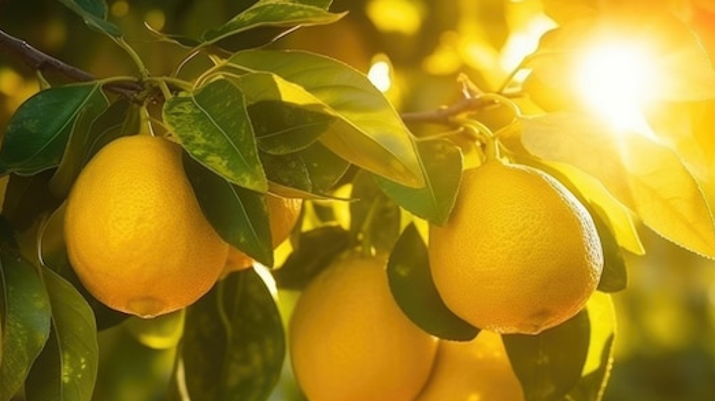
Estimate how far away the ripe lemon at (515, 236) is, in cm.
108.7
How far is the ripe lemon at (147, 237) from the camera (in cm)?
105.6
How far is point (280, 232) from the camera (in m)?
1.109
